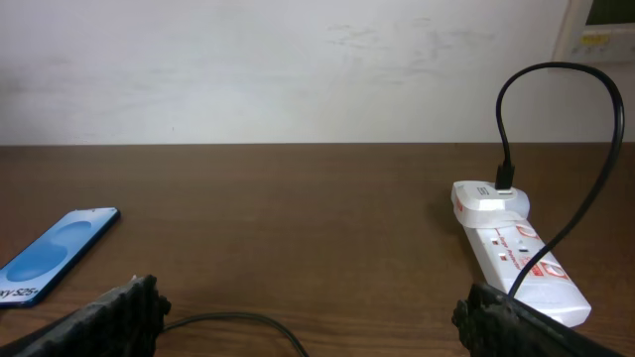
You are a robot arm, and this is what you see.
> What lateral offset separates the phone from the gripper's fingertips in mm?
Maybe 301 millimeters to the left.
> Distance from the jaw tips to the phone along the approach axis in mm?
194 millimeters or so.
